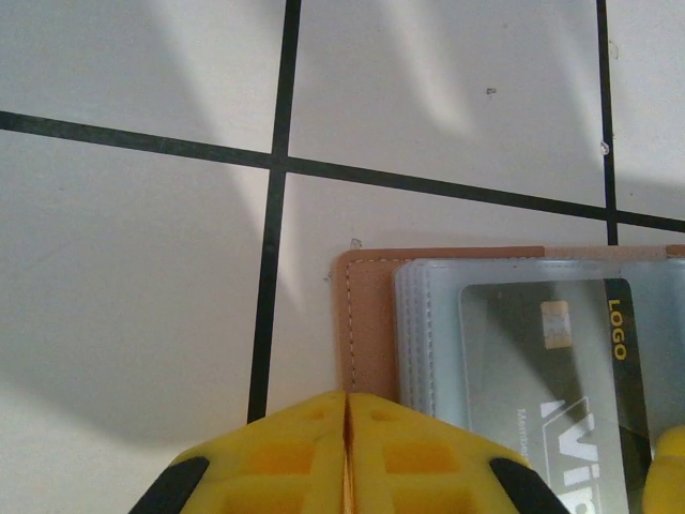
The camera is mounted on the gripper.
Question: The dark credit card near (557,365): how far in front of the fingers, along the direction the hand points? (Unit: centimeters) Tell me briefly.
Answer: Estimated 1.1 centimeters.

Question: Relative to the hand, does the dark credit card near (557,365) fall on the left or right? Tell me briefly.
Answer: Right, judging by the image.

Question: In the wrist cam view, is the dark credit card near (557,365) up or down from where the gripper points, and by how much? (Unit: centimeters) Answer in a sentence.
Answer: Shift 0.5 centimeters up to line up.

